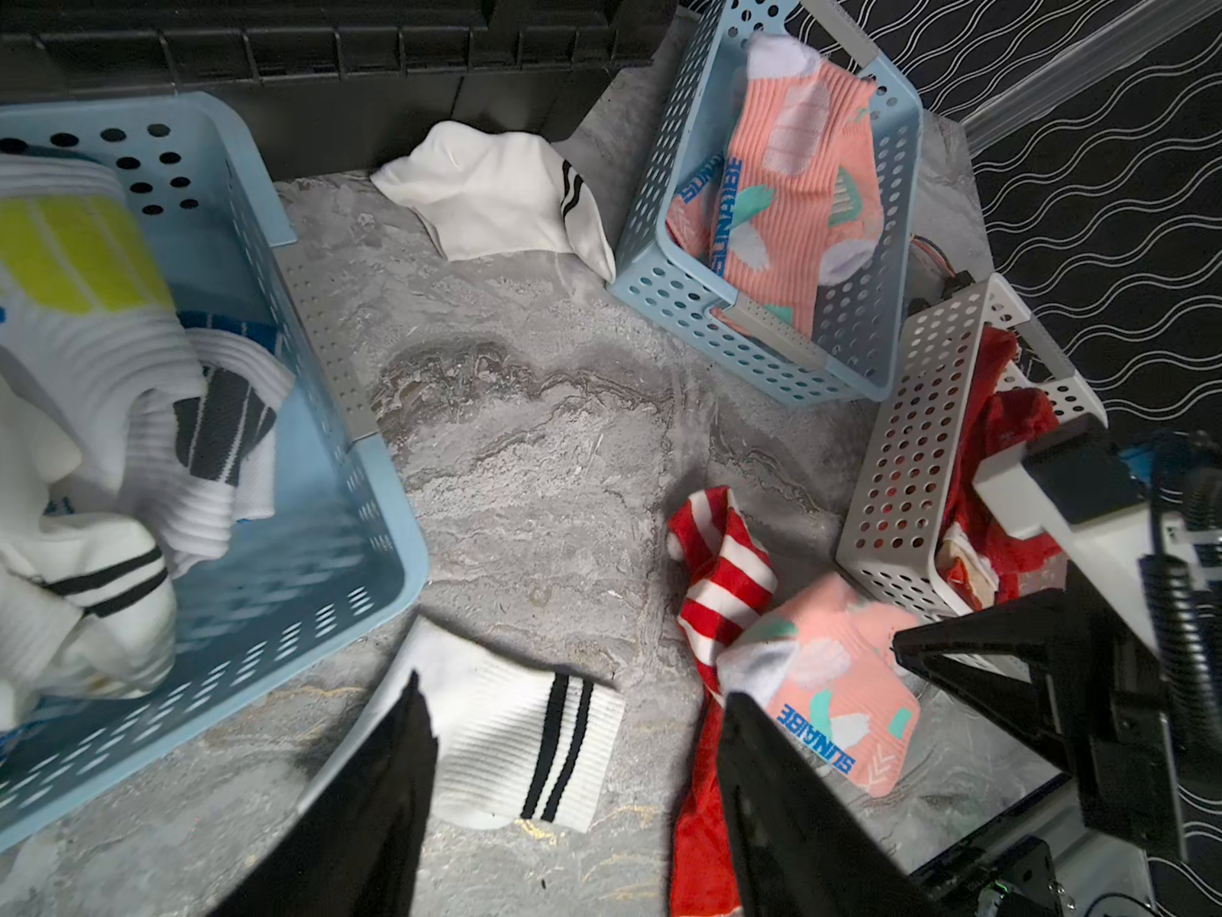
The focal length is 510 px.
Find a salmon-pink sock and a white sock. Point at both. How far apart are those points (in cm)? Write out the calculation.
Salmon-pink sock: at (800, 215), depth ≈ 37.7 cm
White sock: at (495, 192), depth ≈ 33.7 cm
Gap across the image ≈ 21.8 cm
Depth gap = 37.7 - 33.7 = 4.0 cm
Distance = √(gap across the image² + depth gap²) = √(21.8² + 4.0²) = 22.2 cm
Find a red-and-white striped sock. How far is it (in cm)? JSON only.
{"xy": [709, 539], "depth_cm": 35.2}
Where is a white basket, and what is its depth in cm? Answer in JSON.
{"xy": [892, 526], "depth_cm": 39.3}
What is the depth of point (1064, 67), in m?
0.607
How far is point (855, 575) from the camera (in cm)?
42.2
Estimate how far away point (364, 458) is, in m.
0.203
